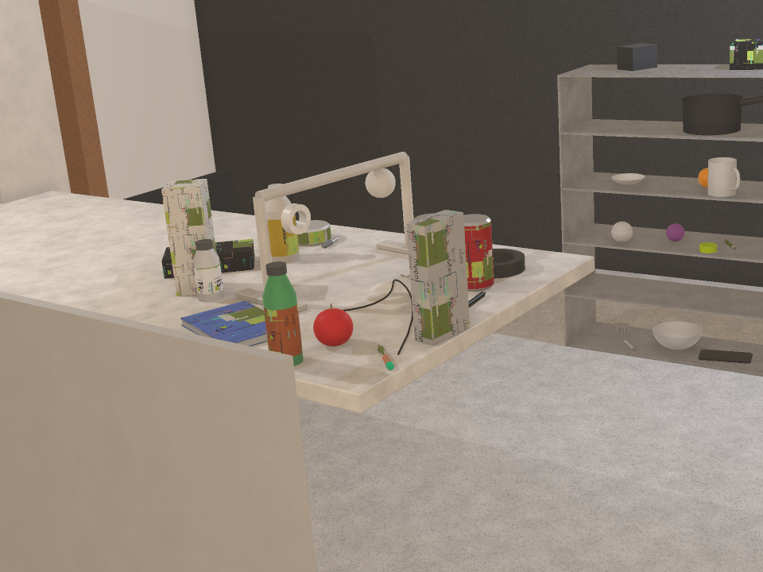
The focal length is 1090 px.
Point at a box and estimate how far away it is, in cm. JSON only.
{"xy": [187, 228], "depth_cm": 193.4}
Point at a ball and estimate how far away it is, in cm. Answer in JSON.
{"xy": [380, 183], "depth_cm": 200.7}
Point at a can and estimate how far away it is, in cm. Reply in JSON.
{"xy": [315, 233], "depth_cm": 221.8}
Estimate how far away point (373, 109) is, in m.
4.777
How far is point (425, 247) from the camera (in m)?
1.591
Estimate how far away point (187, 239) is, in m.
1.940
